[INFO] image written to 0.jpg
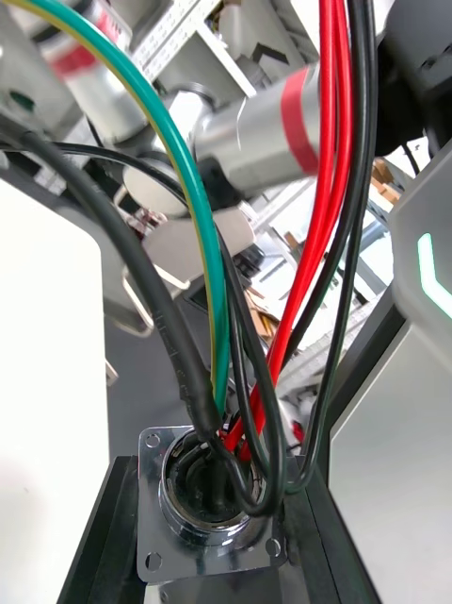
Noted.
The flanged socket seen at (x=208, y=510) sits 90 mm from the camera.
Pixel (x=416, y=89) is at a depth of 229 mm.
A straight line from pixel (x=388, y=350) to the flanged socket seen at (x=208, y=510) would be 119 mm long.
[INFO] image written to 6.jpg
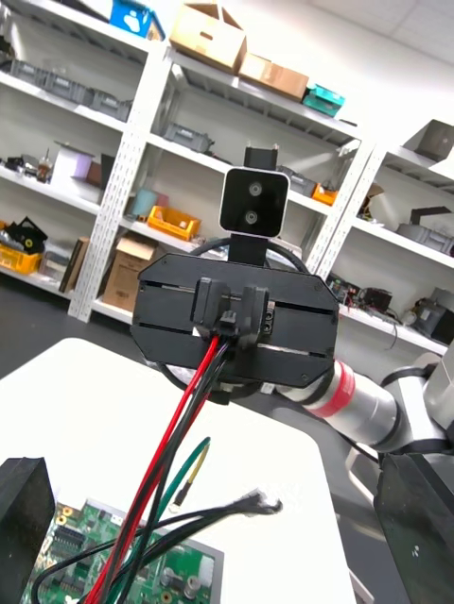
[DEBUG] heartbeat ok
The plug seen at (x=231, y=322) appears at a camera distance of 149 mm.
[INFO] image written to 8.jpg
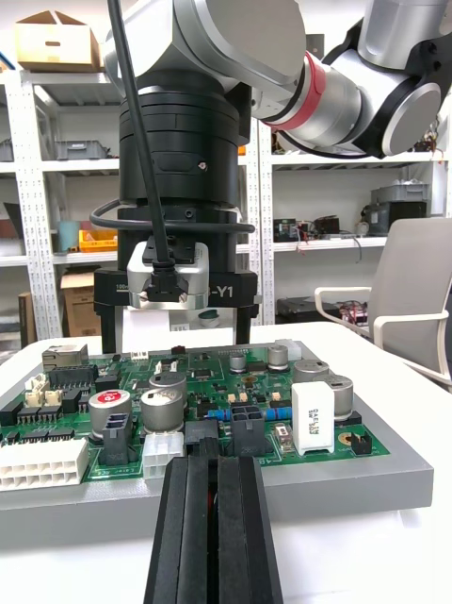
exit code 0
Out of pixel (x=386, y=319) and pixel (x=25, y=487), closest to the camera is pixel (x=25, y=487).
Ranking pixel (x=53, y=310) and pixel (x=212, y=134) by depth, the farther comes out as pixel (x=53, y=310).
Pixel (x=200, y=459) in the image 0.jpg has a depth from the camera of 95 mm.
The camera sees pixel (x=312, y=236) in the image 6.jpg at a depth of 2474 mm.
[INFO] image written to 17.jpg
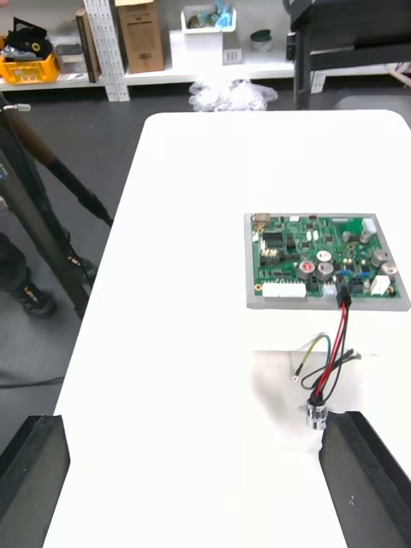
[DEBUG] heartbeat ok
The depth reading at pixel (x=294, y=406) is 481 mm.
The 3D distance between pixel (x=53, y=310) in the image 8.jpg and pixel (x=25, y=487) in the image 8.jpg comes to 2340 mm.
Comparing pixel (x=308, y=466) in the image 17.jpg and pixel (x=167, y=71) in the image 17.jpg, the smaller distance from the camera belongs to pixel (x=308, y=466) in the image 17.jpg.
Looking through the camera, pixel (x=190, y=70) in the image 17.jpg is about 2264 mm away.
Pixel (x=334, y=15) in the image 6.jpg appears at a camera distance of 2428 mm.
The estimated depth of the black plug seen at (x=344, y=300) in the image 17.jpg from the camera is 402 mm.
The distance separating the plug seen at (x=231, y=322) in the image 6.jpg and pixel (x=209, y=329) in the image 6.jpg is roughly 9 mm.
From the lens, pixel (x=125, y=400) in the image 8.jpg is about 169 mm away.
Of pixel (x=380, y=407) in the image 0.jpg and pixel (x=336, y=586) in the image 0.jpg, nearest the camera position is pixel (x=336, y=586) in the image 0.jpg.
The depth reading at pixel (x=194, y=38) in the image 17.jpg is 2123 mm.
